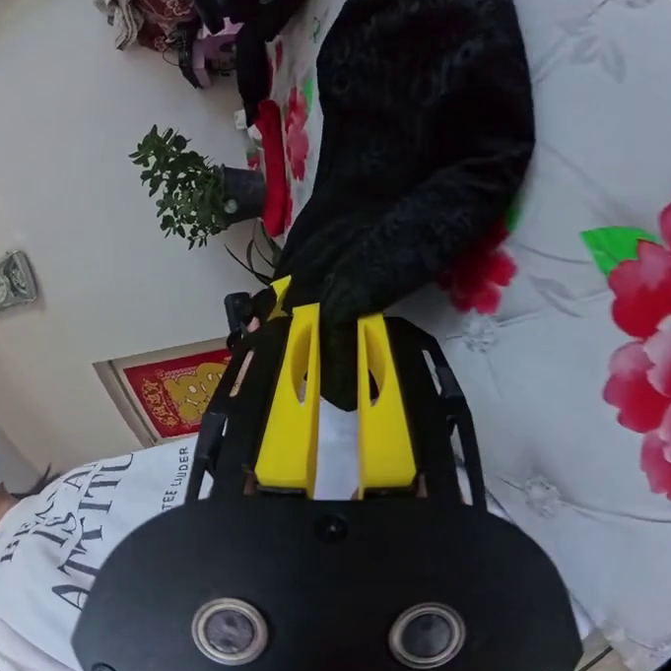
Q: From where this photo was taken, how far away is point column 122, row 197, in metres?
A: approx. 0.870 metres
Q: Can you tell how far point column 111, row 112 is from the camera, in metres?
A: approx. 0.665 metres
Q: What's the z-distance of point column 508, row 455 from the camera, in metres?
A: approx. 0.153 metres
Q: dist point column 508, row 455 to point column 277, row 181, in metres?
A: approx. 0.705 metres
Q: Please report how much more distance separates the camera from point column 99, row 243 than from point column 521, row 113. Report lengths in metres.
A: approx. 0.829 metres
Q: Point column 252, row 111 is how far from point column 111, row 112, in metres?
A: approx. 0.710 metres
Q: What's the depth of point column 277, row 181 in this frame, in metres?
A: approx. 0.616 metres
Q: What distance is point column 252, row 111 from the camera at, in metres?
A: approx. 0.657 metres
